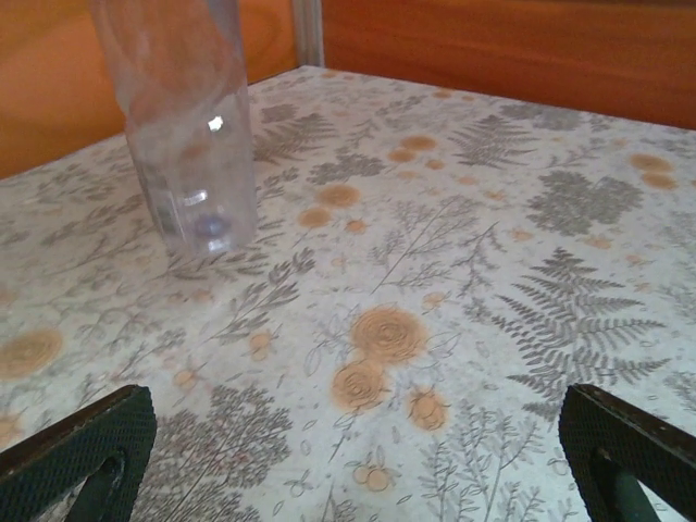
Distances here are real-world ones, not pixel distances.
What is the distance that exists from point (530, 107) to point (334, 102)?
267mm

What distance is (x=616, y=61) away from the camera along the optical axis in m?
0.54

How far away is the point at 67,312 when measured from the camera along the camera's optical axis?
11.10 inches

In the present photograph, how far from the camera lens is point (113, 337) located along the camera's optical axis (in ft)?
0.86

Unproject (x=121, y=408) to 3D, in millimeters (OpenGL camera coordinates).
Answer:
(-45, -29, -84)

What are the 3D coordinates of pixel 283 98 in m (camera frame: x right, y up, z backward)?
(-0.095, 0.235, -0.616)

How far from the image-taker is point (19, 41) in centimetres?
45.0

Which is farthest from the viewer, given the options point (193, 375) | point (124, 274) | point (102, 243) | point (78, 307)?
point (102, 243)

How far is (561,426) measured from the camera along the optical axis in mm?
93

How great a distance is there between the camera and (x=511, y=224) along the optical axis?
35.2 centimetres

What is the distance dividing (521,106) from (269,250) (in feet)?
1.42

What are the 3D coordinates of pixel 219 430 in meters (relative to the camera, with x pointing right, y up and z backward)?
(-0.066, -0.086, -0.214)

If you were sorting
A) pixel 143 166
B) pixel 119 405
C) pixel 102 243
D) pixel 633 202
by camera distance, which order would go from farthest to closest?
1. pixel 633 202
2. pixel 102 243
3. pixel 143 166
4. pixel 119 405

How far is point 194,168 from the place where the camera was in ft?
0.68

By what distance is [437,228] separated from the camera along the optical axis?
349 mm

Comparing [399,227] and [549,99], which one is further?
[549,99]

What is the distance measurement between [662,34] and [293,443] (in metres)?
0.61

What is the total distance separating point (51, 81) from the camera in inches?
19.17

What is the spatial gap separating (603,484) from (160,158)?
20.2 cm

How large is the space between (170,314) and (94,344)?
0.153 ft

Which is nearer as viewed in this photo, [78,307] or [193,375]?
[193,375]

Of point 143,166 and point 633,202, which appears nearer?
point 143,166

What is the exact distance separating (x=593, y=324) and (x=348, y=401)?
162mm
